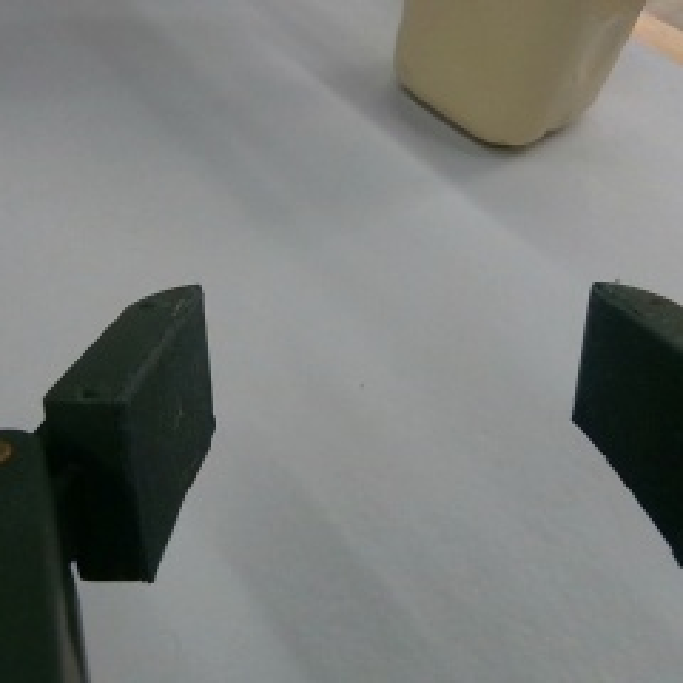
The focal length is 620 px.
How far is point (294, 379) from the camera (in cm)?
19.1
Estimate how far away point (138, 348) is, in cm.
8.3
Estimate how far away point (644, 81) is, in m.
0.349
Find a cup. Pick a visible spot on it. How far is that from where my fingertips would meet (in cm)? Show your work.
Where the fingertips would meet: pixel (400, 377), depth ≈ 11.2 cm
Cup: pixel (505, 66), depth ≈ 25.3 cm
Forward = object depth − fingertip depth = 25.3 − 11.2 = 14.1 cm
Right of the fingertips ≈ 5.4 cm
Down from the fingertips ≈ -11.9 cm
Total distance = √(forward² + right² + down²) = √(14.1² + 5.4² + (-11.9)²) = 19.2 cm
